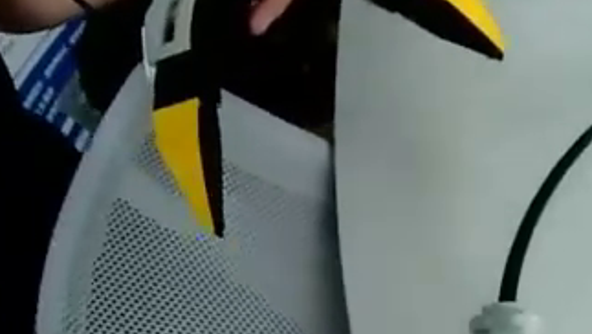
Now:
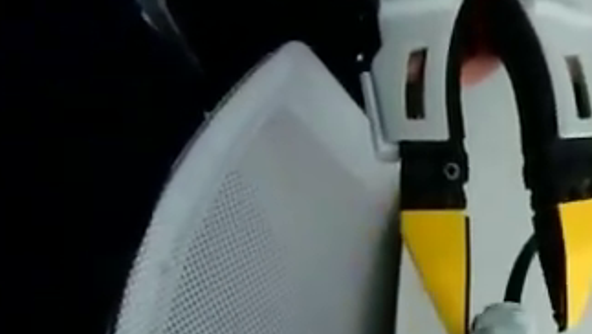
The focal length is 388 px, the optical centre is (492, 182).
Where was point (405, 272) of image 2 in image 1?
[347, 262]
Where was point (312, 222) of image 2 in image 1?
[220, 237]
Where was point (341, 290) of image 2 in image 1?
[281, 309]
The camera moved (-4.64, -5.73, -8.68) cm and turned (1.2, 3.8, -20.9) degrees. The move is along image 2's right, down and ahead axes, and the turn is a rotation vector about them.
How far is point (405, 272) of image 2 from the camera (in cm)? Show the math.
In image 1: (347, 262)
Lens distortion: too large to triangulate
Depth by eye ≈ 30.4 cm
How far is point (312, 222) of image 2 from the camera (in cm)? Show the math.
In image 1: (220, 237)
Lens distortion: too large to triangulate
Depth by eye ≈ 27.2 cm
